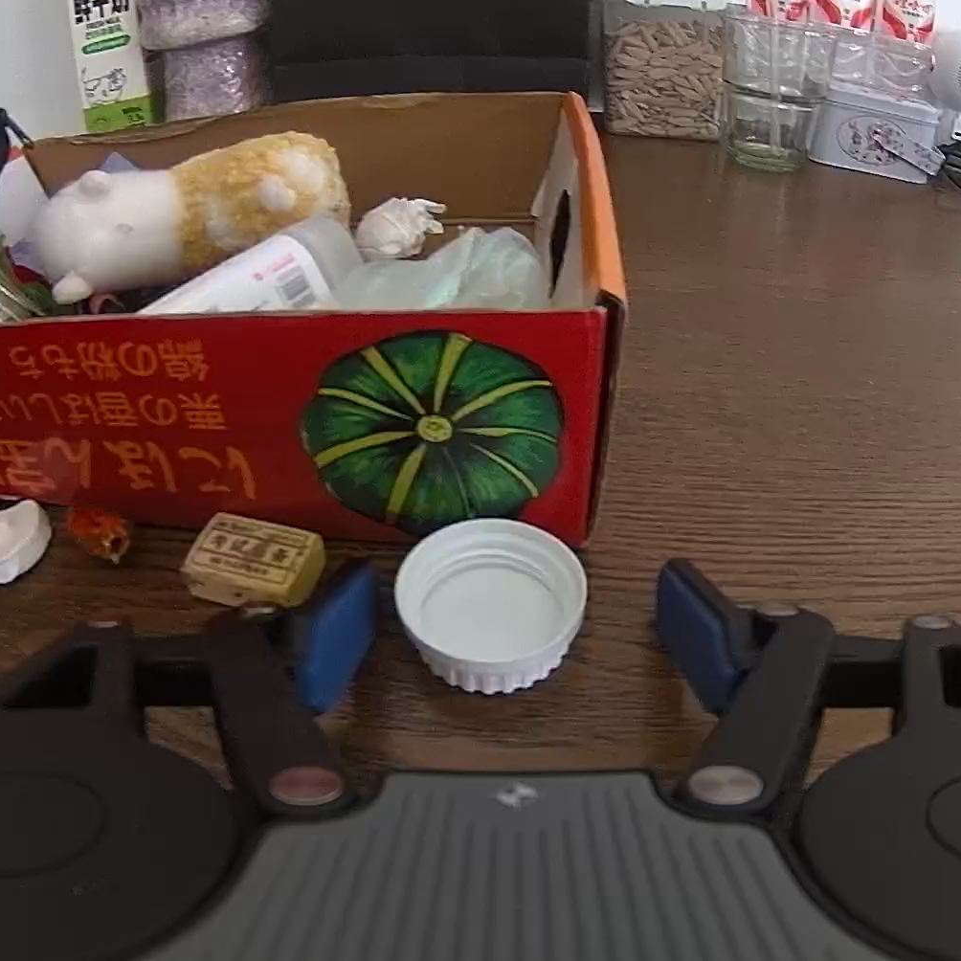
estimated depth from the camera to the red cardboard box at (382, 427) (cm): 15.7
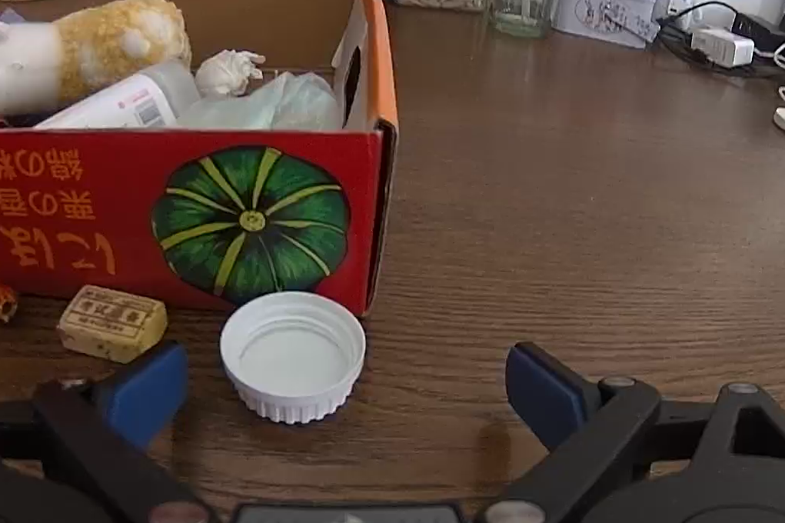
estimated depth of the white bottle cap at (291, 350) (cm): 16.4
